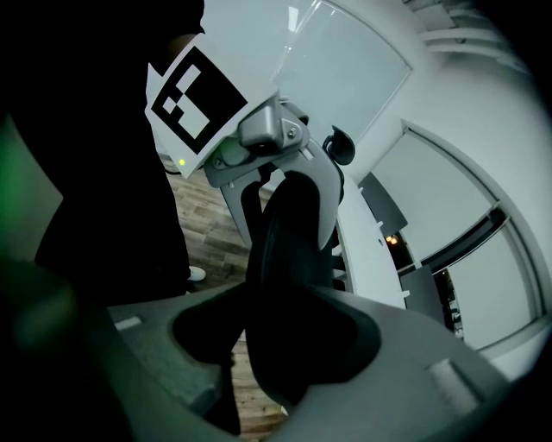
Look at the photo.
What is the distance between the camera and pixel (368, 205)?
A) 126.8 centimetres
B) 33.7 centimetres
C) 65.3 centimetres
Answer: A
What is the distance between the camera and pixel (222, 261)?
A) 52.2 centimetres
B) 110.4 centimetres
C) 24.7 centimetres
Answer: B
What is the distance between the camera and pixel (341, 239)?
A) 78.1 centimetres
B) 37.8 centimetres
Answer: A
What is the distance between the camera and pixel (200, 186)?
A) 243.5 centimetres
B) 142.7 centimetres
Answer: B
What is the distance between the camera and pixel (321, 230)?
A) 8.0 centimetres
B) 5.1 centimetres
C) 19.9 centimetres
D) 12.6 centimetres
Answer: D
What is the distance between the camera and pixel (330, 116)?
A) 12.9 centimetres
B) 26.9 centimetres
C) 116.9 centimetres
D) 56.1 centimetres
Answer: C
